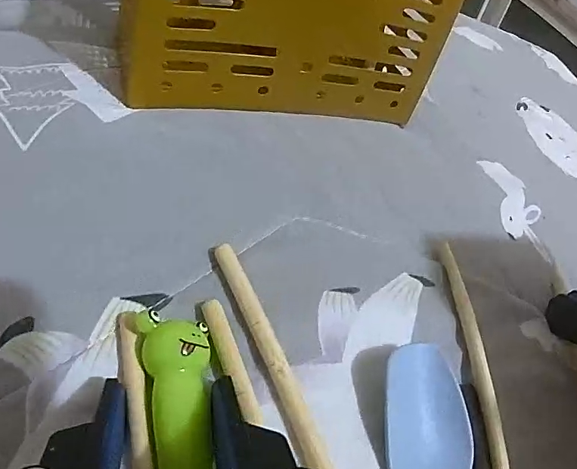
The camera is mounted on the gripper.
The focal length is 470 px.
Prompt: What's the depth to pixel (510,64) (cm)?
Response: approx. 39.3 centimeters

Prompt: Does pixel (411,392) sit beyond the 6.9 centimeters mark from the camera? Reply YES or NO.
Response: YES

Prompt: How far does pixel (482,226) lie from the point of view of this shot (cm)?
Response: approx. 21.3 centimeters

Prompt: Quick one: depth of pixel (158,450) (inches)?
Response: approx. 3.8 inches

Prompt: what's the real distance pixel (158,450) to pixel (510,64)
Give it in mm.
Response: approx. 441 millimeters

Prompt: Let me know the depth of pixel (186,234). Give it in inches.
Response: approx. 6.1 inches

